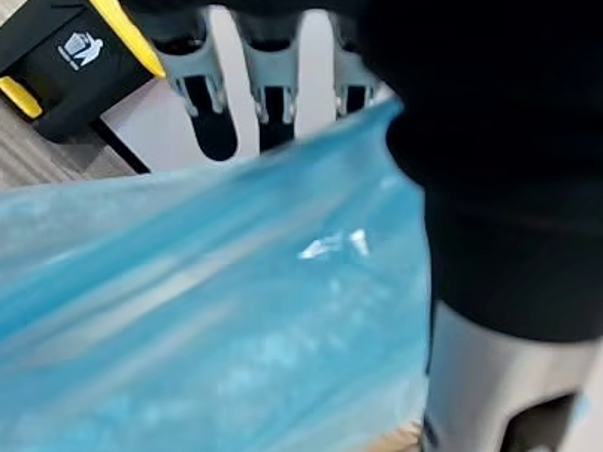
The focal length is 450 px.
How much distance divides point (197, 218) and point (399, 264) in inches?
2.48

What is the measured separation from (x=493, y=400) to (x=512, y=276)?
2.5 cm

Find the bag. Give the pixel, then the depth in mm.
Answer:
(135, 375), 134 mm

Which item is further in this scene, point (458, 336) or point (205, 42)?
point (205, 42)

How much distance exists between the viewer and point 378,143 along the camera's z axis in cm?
12.7

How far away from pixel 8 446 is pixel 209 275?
71mm

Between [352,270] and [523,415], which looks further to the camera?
[352,270]

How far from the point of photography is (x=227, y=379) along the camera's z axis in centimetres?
13.7

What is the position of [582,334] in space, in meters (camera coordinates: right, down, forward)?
(0.039, 0.015, 0.059)

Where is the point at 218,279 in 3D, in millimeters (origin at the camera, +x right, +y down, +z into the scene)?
(-24, 16, 133)

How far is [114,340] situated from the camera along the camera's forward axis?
0.134 metres

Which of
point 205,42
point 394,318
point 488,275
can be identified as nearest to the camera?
point 488,275

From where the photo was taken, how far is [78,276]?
131mm

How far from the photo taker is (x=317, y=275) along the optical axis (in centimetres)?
14.2

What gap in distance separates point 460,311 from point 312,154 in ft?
0.252

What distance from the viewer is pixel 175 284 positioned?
13.3cm

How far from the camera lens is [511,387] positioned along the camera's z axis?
0.066 m

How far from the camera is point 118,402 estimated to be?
5.21 inches
